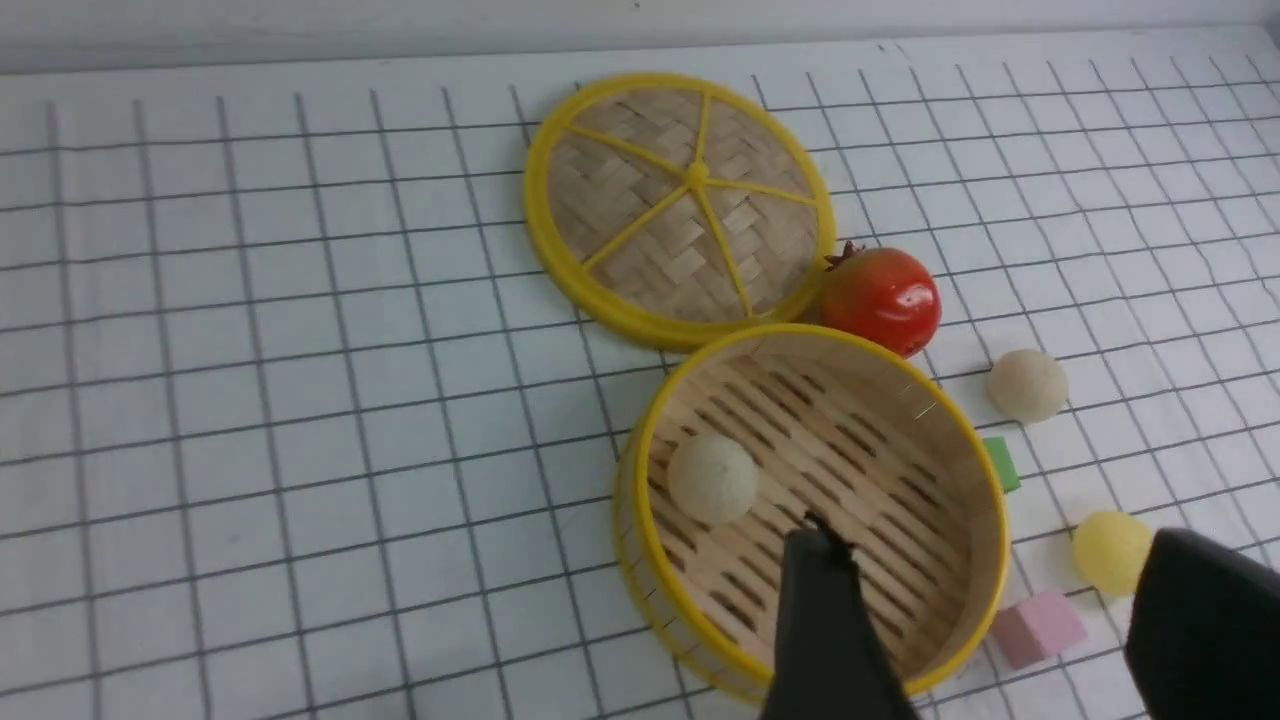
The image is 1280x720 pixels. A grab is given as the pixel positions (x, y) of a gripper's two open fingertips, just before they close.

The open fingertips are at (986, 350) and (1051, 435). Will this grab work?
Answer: Yes

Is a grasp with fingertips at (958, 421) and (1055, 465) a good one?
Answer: No

